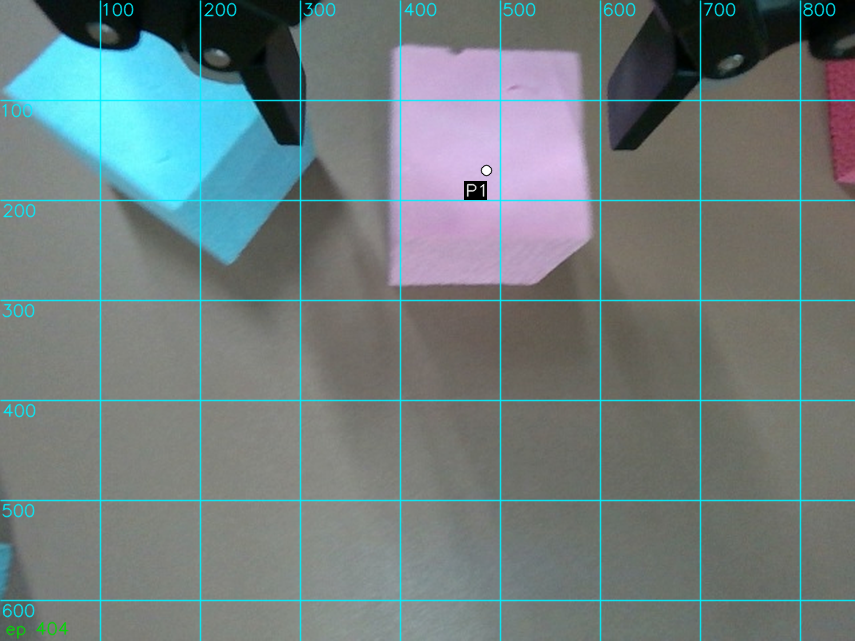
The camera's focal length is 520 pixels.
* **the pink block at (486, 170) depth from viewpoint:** 15.7 cm
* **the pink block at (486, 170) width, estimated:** 6.1 cm
